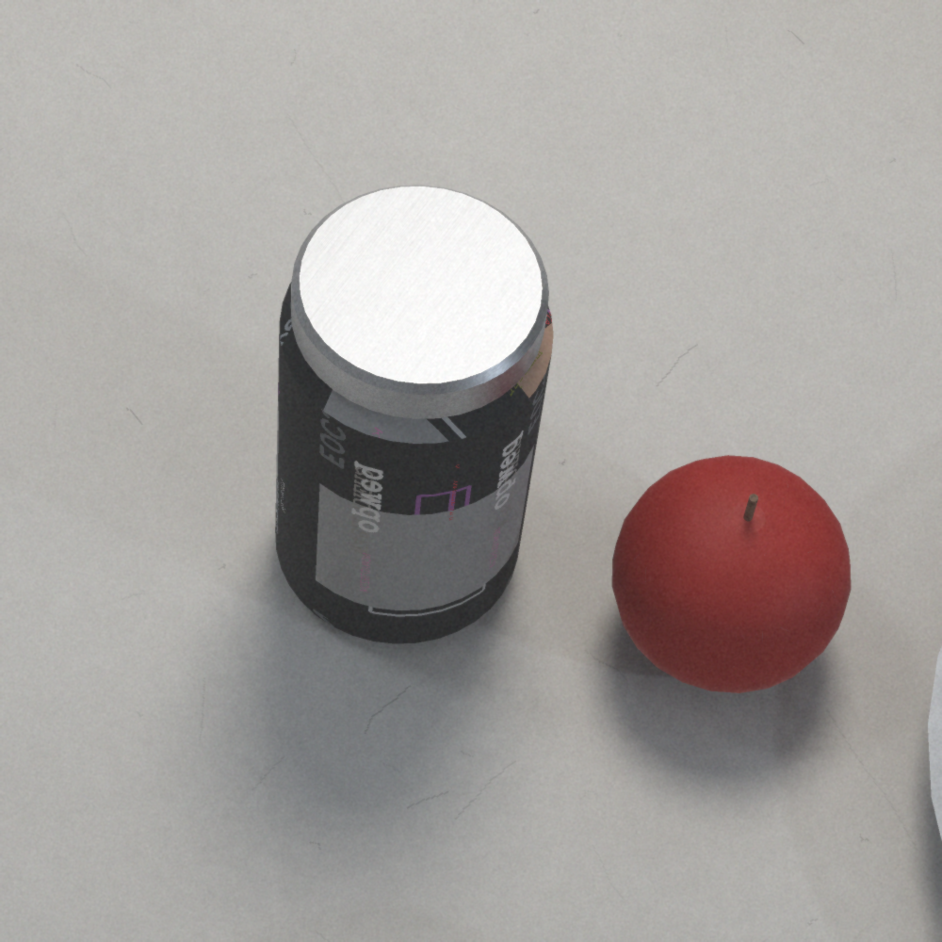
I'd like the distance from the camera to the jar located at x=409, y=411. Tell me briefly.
Around 689 mm.
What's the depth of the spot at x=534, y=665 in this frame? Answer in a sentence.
The spot at x=534, y=665 sits about 791 mm away.
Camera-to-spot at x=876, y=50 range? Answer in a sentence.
The spot at x=876, y=50 sits about 924 mm away.
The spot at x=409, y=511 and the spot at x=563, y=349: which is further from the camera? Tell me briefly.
The spot at x=563, y=349.
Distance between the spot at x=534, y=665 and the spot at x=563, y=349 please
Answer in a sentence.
It comes to 111 mm.
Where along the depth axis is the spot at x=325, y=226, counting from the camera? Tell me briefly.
Roughly 705 mm.
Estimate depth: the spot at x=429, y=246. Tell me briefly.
Looks like 704 mm.
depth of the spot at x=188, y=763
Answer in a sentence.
I'd say 767 mm.
